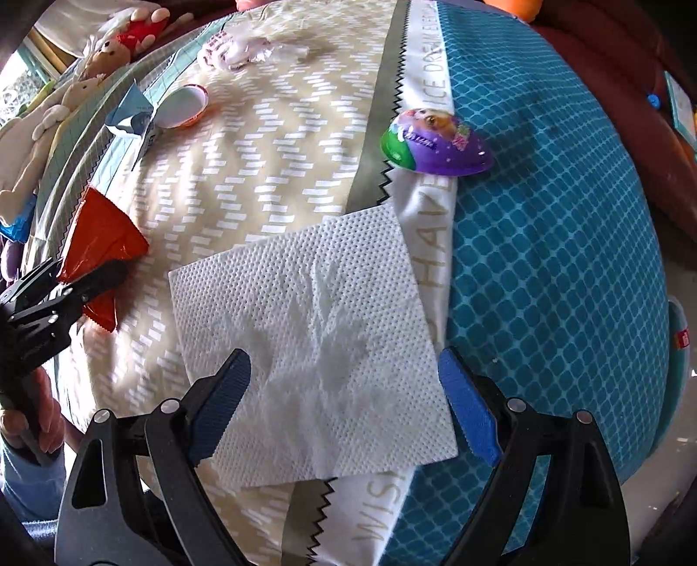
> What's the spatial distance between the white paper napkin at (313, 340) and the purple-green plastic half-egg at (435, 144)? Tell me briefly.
Somewhere around 119 millimeters.
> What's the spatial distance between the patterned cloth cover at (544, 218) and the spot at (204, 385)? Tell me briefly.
Somewhere around 194 millimeters.
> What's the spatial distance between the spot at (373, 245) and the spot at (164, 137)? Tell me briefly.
Somewhere around 233 millimeters.
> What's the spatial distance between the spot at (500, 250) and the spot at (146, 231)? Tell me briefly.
Somewhere around 241 millimeters.
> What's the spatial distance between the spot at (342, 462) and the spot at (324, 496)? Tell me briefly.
Somewhere around 26 millimeters.
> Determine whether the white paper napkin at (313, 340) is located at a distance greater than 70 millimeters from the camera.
Yes.
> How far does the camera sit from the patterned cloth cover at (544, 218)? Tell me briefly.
Close to 128 millimeters.
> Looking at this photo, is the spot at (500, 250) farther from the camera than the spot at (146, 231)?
No.
